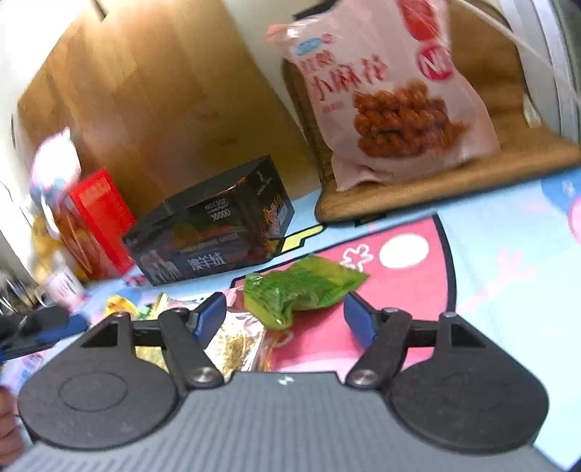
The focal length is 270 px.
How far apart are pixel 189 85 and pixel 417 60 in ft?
1.048

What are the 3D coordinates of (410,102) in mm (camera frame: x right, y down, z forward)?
(132, -135, 234)

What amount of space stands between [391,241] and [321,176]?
21.1 cm

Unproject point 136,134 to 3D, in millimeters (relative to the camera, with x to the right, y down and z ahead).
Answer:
(-267, -182, 423)

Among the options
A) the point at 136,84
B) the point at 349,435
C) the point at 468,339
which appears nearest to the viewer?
the point at 349,435

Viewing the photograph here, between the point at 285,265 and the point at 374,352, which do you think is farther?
the point at 285,265

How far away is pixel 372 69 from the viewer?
9.44 inches

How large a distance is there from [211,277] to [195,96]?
274 millimetres

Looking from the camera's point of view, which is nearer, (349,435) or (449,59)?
(349,435)

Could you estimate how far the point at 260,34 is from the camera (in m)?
0.310

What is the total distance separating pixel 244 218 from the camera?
0.262m

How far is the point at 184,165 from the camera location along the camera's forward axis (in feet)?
1.461

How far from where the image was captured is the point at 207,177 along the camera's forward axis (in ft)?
1.489

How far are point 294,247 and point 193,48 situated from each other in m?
0.326

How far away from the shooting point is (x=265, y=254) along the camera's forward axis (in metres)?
0.277

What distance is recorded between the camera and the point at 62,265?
1.487ft

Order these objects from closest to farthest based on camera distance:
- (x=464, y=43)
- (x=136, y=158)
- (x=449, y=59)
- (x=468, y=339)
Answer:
(x=468, y=339) → (x=449, y=59) → (x=464, y=43) → (x=136, y=158)

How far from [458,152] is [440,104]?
0.192 feet

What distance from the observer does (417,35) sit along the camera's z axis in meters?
0.201

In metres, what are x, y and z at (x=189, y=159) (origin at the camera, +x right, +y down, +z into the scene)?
(-0.160, -0.128, 0.437)

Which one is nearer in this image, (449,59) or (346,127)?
(449,59)

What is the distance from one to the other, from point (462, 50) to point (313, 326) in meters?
0.389

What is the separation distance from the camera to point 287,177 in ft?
1.367
